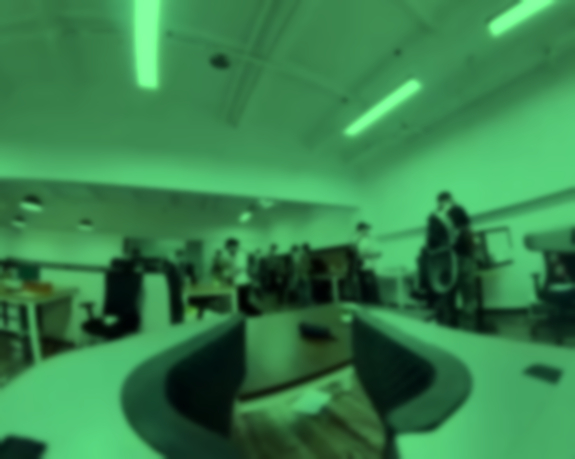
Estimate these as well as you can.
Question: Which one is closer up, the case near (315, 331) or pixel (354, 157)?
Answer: The case near (315, 331).

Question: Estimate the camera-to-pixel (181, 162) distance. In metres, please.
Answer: Approximately 2.85m.

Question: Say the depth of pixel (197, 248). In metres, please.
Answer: Approximately 5.48m.

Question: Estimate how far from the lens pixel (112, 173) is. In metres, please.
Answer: Approximately 2.38m.

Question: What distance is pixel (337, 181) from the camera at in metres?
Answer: Approximately 4.11m.

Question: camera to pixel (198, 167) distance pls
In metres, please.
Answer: Approximately 2.95m.

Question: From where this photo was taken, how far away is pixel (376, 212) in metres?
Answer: Approximately 4.07m.

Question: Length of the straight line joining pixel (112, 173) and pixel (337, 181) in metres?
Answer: Approximately 3.87m.

